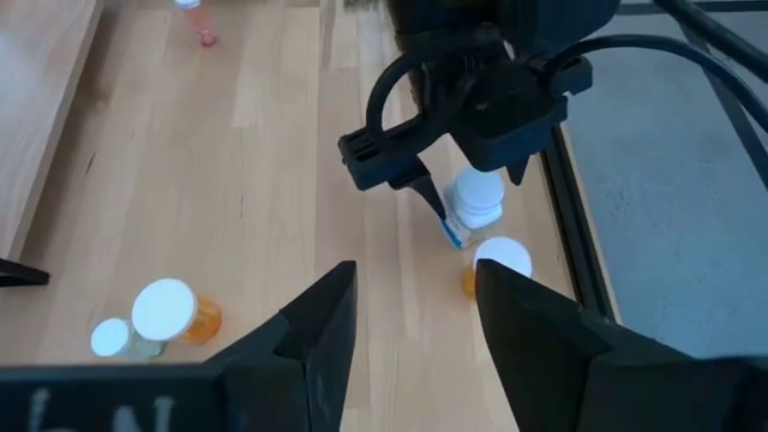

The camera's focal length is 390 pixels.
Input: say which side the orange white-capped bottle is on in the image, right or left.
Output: left
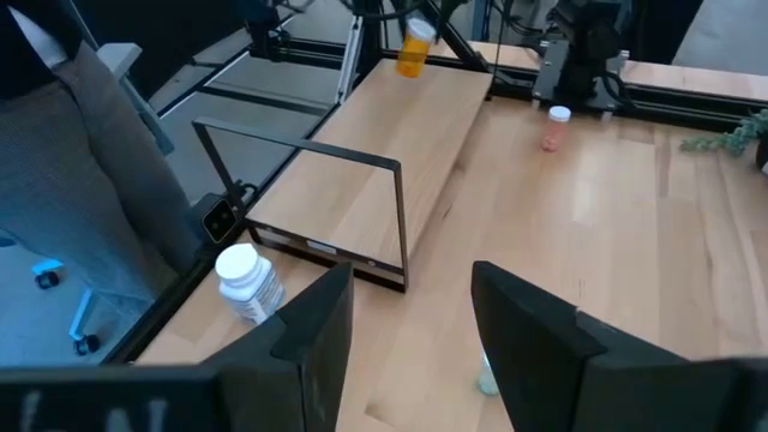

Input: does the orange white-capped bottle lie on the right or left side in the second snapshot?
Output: right
